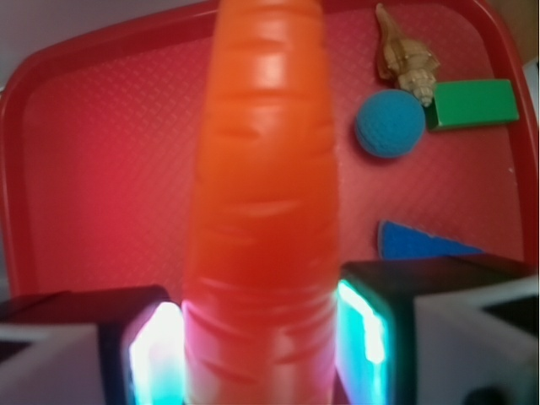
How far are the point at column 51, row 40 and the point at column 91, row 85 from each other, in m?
0.063 meters or so.
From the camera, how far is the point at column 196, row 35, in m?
0.222 meters or so.
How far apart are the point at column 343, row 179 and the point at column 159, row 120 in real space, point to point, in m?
About 0.154 meters, straight-line.
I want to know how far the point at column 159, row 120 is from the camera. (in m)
0.225 meters.
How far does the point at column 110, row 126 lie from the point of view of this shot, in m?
That's 0.229 meters.
